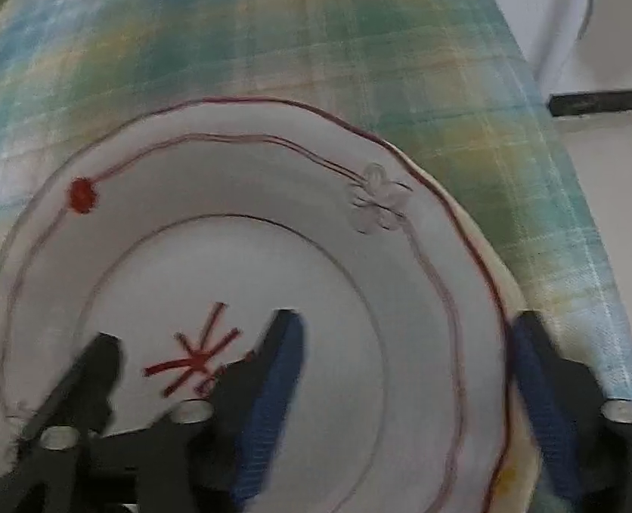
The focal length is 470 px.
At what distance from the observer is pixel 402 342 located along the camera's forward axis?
0.131m

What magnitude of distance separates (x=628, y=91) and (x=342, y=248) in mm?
1157

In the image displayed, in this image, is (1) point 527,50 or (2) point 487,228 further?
(1) point 527,50

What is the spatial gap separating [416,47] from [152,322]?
0.601ft

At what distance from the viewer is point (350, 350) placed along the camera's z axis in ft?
0.465

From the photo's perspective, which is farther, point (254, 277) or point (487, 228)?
point (487, 228)

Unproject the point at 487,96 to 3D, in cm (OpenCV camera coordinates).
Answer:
(8.2, -7.7, 20.4)

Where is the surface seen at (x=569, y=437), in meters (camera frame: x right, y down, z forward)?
(0.045, 0.035, 0.072)

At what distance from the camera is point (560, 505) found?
0.450 ft

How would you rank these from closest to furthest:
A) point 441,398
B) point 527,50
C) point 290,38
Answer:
point 441,398, point 290,38, point 527,50

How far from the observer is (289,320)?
11.7 cm

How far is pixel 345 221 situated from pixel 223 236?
47 millimetres

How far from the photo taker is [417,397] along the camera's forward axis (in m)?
0.124

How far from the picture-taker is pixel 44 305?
0.152 metres

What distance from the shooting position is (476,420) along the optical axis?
0.354 ft

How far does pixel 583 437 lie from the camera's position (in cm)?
7.0

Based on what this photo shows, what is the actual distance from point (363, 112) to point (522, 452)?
0.535 ft

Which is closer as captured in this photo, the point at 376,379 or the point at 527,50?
the point at 376,379

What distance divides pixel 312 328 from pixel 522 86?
159mm

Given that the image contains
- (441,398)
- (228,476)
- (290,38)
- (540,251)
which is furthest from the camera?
(290,38)

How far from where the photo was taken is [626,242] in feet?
2.915

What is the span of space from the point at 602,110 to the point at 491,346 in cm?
117.1

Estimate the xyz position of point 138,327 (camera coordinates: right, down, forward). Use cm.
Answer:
(-6.4, 2.6, 15.9)
